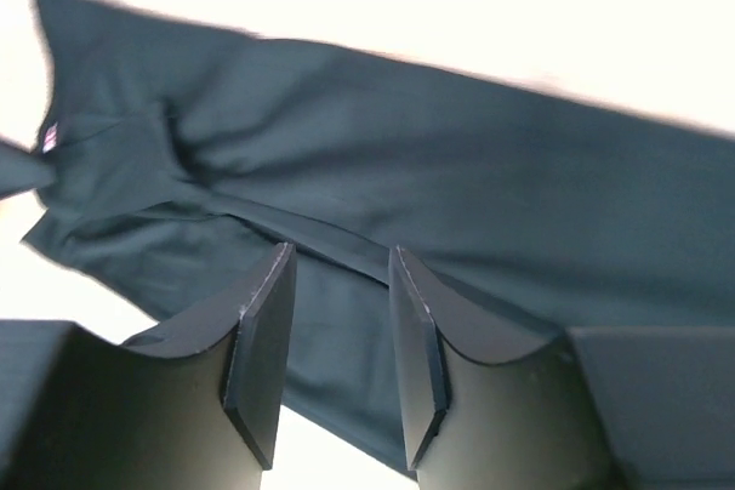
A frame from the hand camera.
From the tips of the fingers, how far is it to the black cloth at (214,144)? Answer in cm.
17.8 cm
